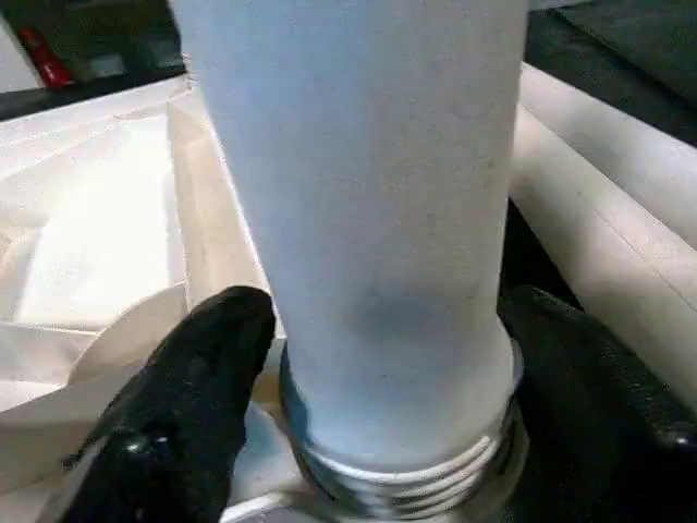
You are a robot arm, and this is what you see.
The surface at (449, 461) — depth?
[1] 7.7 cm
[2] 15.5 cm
[1] 7.7 cm
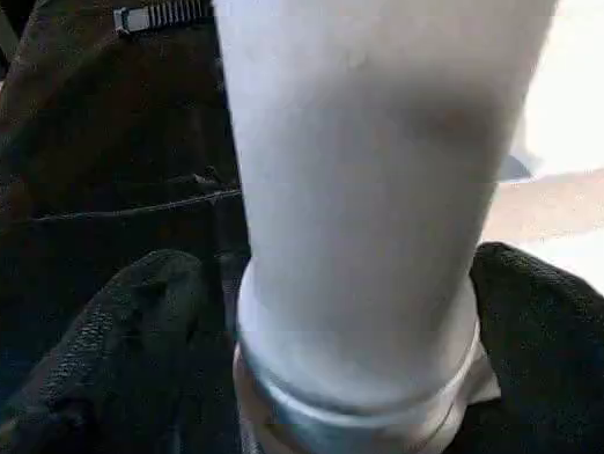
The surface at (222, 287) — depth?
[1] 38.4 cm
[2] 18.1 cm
[2] 18.1 cm
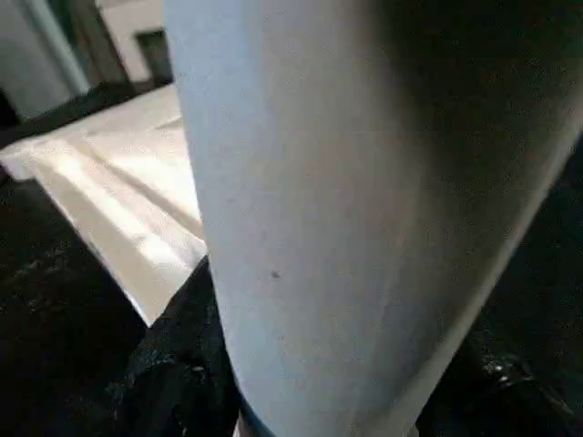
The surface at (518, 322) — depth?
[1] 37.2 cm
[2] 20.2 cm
[2] 20.2 cm
